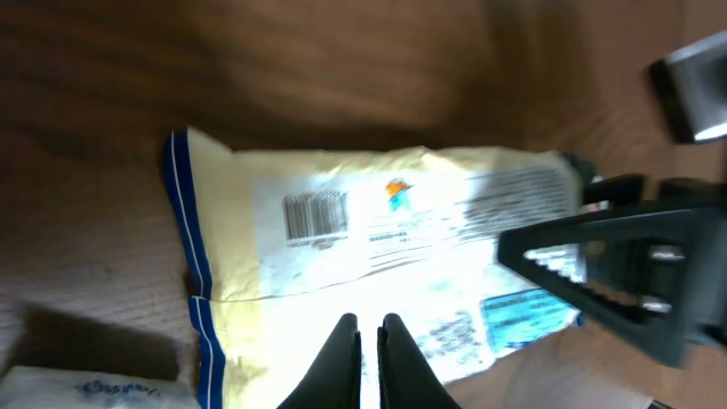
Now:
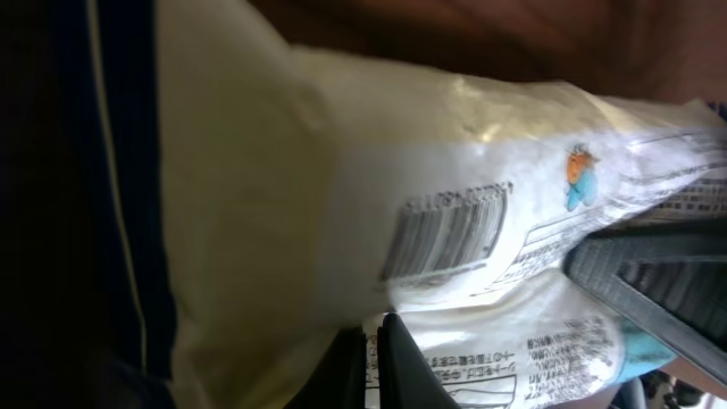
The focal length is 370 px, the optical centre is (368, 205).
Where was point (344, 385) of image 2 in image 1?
on the gripper
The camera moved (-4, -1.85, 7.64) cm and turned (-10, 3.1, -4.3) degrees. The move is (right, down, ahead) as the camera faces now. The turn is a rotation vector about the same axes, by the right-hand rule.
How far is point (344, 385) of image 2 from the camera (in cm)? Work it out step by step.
Match in image 1: it moves with the camera, so can't triangulate
Estimated depth ~ 6.3 cm
